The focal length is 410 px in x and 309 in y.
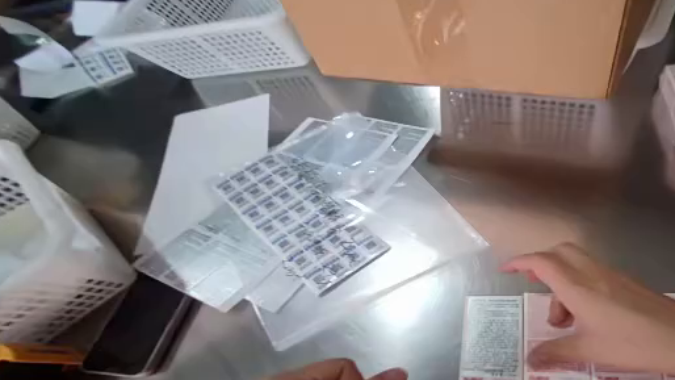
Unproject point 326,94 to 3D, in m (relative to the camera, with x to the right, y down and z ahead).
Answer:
(-0.007, -0.205, 0.766)

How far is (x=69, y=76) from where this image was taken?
3.246 ft

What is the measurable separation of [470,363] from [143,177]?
79.6cm

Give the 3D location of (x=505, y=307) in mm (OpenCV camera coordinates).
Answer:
(126, 118, 287)

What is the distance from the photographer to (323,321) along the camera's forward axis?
0.40 meters

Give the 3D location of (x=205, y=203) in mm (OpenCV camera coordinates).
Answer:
(-153, 27, 599)

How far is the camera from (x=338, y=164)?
0.55 m

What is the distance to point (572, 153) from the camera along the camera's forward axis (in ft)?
1.67

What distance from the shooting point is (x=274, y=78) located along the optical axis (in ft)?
2.62

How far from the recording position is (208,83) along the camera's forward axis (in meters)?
0.87

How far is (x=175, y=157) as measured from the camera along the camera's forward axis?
71.2cm

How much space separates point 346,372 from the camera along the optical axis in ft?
0.79

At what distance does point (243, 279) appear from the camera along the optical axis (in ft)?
1.56
